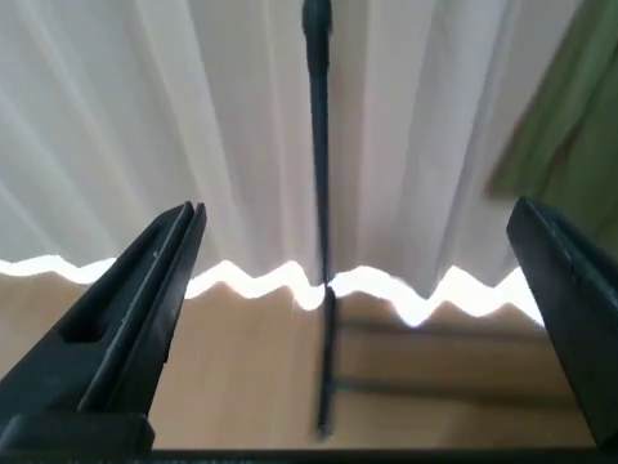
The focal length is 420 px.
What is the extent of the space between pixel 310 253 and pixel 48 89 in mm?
646

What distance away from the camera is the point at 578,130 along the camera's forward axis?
0.622 metres

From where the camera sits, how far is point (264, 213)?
992 mm

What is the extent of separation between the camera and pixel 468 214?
0.902 m

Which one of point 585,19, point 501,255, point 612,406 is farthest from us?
point 501,255

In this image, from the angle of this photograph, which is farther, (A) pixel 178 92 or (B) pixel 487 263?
(B) pixel 487 263

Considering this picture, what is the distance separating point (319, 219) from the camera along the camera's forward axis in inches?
27.14

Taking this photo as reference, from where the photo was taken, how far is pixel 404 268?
100.8cm

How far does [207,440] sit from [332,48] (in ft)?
2.757

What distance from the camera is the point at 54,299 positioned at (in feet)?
4.060

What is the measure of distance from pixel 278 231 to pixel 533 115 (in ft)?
2.042

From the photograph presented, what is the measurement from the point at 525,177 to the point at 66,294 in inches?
48.84

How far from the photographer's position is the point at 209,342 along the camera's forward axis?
1099 millimetres

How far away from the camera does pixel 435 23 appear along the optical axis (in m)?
0.600

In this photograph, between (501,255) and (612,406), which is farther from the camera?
(501,255)

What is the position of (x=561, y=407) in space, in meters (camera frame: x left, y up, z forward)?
(-0.566, -0.394, 0.911)

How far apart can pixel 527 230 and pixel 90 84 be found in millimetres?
810

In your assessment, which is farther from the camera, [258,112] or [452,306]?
[452,306]

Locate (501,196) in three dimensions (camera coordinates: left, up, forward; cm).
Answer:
(-36.7, 6.8, 78.5)

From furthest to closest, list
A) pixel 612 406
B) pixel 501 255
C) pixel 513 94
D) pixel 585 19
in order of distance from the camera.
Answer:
pixel 501 255
pixel 513 94
pixel 585 19
pixel 612 406

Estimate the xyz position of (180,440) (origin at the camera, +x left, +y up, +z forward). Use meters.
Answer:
(0.282, -0.460, 0.938)

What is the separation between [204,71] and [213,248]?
0.548 meters

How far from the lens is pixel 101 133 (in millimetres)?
836
